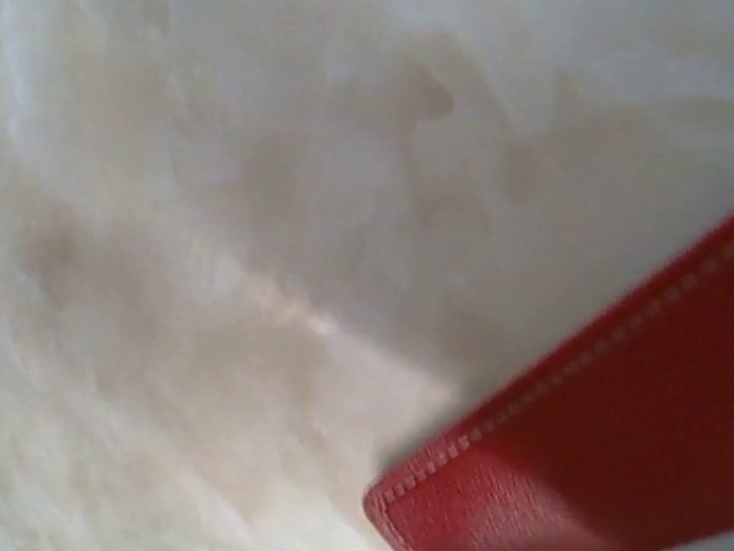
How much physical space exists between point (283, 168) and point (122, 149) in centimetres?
4.9

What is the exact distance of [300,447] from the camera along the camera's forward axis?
14.2cm

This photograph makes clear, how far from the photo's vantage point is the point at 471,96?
4.36 inches

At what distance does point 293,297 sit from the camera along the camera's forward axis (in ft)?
0.452

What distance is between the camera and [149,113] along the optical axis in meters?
0.155

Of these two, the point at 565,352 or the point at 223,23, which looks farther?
the point at 223,23

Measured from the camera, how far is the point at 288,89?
131mm

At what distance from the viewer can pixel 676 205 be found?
9.6 cm

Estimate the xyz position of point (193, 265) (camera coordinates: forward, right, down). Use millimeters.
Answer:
(154, -38, -2)

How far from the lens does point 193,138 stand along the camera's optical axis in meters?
0.148

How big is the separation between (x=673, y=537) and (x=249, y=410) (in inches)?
3.44

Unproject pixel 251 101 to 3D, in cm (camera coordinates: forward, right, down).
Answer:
(13.7, -2.2, -3.3)

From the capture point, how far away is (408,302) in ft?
0.401

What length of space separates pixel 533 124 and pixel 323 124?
40 millimetres

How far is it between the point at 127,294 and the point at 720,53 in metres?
0.133

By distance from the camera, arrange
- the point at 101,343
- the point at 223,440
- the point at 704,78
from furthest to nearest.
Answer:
the point at 101,343, the point at 223,440, the point at 704,78

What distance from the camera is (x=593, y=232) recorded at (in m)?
0.102

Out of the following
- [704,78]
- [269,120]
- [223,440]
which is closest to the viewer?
[704,78]

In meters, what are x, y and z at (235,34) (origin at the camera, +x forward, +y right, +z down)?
(0.137, -0.025, -0.046)

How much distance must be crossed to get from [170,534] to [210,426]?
0.126 feet

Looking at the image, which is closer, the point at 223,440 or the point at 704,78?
the point at 704,78

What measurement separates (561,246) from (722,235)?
2.2cm

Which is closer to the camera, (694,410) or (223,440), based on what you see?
(694,410)
